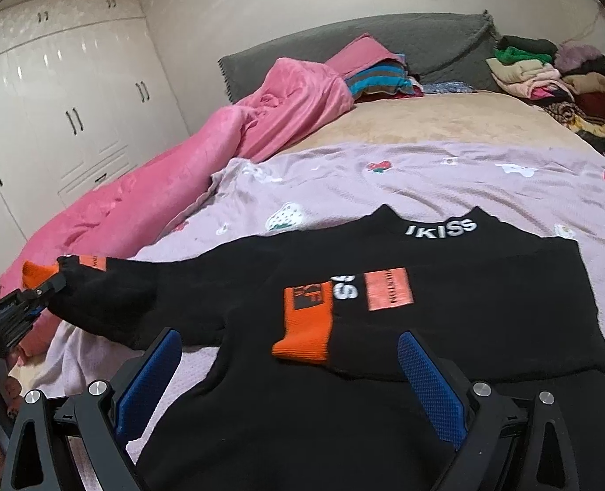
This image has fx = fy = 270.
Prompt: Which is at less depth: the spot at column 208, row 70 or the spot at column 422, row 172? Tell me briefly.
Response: The spot at column 422, row 172 is nearer.

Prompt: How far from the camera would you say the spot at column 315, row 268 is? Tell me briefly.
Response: Somewhere near 11.5 inches.

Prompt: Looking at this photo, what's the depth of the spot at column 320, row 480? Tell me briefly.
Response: I'd say 5.0 inches.

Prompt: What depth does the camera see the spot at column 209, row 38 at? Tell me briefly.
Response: The camera is 72.1 inches from the spot at column 209, row 38.

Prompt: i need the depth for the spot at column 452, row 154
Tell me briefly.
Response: It's roughly 19.1 inches from the lens.

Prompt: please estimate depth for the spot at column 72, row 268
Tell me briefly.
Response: It's roughly 8.2 inches from the lens.

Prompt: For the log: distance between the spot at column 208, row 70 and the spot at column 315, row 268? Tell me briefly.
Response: 102.6 inches or so.

